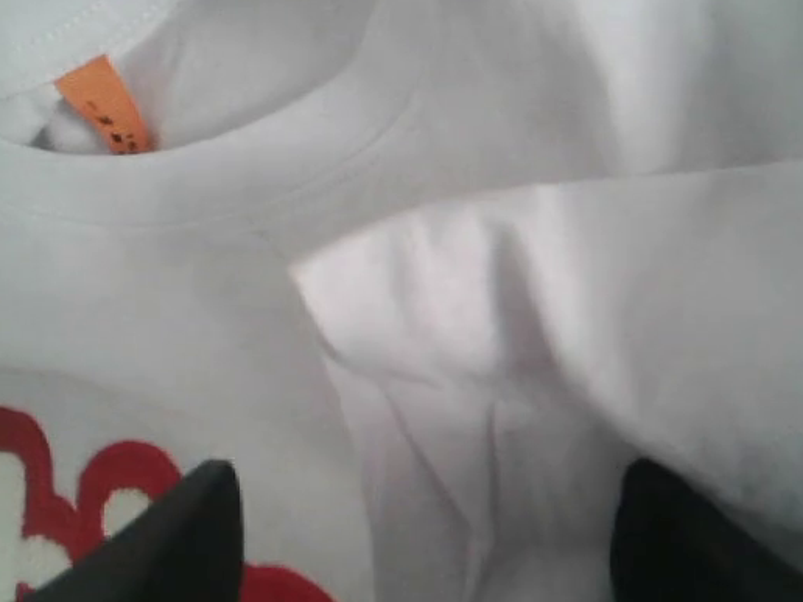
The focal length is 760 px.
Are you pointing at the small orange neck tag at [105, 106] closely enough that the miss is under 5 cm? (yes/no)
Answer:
No.
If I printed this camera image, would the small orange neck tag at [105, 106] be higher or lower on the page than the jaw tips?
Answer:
Higher.
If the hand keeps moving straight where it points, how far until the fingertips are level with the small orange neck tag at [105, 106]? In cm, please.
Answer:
9
